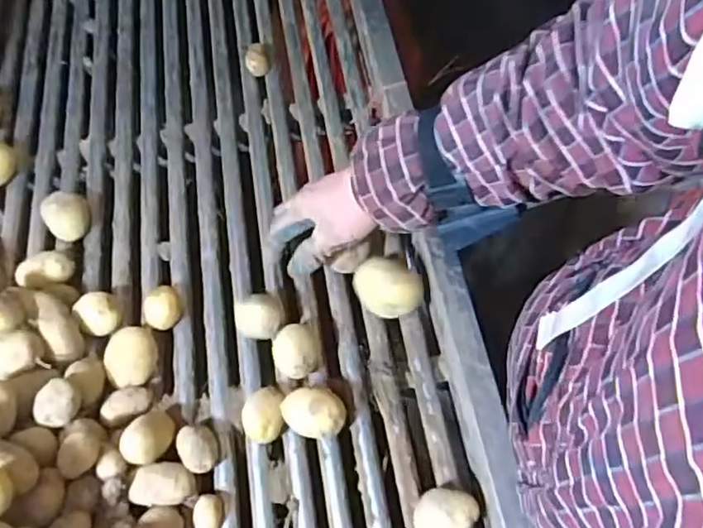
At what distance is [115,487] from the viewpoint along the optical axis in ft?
1.61

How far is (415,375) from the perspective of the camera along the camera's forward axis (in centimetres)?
55.5

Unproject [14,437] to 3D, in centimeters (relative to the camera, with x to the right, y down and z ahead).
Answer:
(-26.6, 13.7, 49.1)

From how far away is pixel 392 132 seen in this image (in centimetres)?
48.2

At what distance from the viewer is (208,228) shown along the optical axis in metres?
0.65

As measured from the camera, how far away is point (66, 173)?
72.7 cm

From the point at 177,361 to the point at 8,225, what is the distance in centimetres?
26.8

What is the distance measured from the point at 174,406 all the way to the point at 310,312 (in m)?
0.15

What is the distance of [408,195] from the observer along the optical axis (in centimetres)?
47.6

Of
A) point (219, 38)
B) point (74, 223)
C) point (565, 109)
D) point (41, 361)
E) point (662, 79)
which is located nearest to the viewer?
point (662, 79)

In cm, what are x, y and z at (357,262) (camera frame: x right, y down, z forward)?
(0.6, -0.1, 59.5)

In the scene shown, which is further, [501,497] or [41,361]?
[41,361]

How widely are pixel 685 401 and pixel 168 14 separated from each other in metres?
0.80

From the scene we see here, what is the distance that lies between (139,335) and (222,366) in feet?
0.26

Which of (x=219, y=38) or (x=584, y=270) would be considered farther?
(x=219, y=38)

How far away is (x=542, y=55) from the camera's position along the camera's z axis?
391 mm

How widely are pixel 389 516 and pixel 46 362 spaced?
1.069 ft

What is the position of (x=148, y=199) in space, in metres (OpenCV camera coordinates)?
(-0.223, -0.071, 0.681)

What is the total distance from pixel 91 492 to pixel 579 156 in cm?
44.5

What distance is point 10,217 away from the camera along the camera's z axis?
68.5 centimetres

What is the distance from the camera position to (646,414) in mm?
231

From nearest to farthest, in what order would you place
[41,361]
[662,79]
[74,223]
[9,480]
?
[662,79] → [9,480] → [41,361] → [74,223]

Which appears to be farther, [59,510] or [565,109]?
[59,510]
